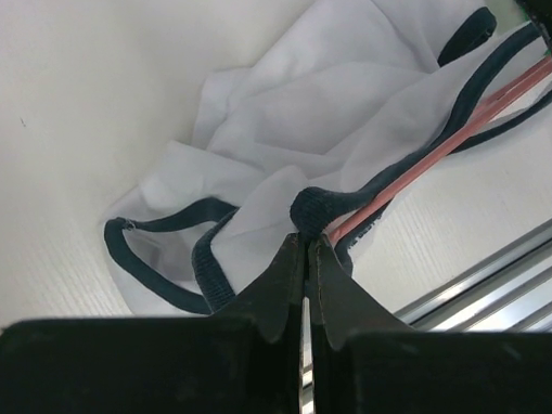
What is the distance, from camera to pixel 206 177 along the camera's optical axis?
0.287m

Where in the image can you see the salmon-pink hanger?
(449, 144)

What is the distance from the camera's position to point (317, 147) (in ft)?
0.918

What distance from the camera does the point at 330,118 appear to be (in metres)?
0.274

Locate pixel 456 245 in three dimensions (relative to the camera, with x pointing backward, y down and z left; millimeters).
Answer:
(-368, 34, -160)

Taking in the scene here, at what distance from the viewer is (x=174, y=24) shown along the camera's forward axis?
0.329 meters

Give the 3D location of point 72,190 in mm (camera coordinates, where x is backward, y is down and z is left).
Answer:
(-332, -13, 155)

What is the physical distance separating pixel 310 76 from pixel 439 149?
137mm

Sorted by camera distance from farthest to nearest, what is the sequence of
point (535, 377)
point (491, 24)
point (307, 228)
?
point (491, 24) → point (307, 228) → point (535, 377)

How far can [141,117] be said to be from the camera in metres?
0.333

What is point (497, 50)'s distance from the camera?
0.175m

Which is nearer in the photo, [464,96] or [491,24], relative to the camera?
[464,96]

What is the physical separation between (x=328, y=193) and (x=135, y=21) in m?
0.263

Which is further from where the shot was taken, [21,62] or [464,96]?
[21,62]

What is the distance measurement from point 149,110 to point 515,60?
25.8cm

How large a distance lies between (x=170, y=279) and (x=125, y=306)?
0.052 m

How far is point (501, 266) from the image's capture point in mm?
376

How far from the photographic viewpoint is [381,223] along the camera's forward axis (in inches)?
14.11
